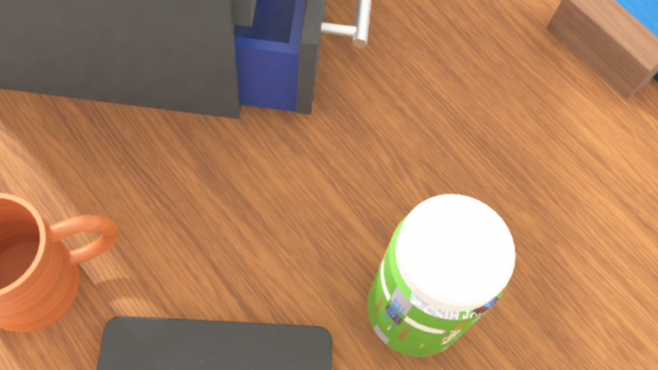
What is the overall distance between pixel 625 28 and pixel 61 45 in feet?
1.415

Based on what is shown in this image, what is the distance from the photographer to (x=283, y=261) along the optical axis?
505 mm

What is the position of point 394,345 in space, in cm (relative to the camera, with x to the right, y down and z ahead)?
(4.4, 10.7, 46.9)

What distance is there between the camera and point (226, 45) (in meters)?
0.464

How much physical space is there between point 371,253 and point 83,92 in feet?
0.828

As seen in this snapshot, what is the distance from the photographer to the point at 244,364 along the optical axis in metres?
0.465

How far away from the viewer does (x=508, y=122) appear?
568mm

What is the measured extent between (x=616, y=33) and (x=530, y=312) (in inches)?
9.32

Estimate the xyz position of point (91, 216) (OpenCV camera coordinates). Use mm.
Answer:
(-148, 20, 438)

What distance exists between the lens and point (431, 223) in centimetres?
38.4

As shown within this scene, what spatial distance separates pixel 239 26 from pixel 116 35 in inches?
5.26

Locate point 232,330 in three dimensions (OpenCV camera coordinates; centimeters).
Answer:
(-6.5, 9.8, 47.4)

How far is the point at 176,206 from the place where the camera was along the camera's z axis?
1.697 ft

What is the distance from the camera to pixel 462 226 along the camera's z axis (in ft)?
1.262

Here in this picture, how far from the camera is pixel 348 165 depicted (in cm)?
54.1

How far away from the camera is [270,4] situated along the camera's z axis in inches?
23.24
